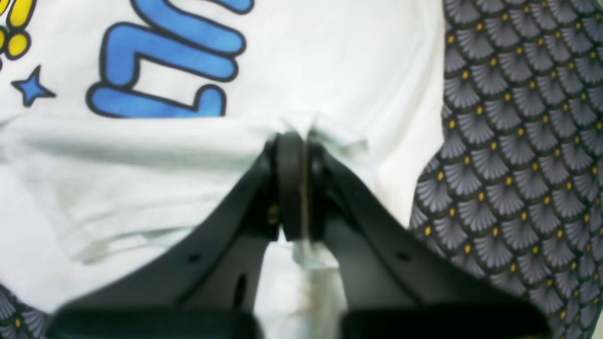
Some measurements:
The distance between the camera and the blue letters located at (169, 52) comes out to 154 mm.
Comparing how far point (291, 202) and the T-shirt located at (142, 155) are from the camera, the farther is the T-shirt located at (142, 155).
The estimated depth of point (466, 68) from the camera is 192 mm.
